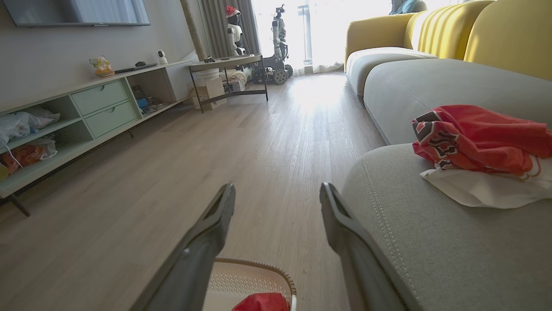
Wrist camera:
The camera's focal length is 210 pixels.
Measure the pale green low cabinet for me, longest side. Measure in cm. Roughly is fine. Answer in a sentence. I'd say 35 centimetres.
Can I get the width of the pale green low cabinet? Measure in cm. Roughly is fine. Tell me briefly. About 15 centimetres across.
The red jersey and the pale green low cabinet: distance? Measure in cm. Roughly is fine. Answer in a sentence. I'd say 186 centimetres.
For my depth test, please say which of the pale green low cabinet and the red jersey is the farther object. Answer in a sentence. The more distant is the pale green low cabinet.
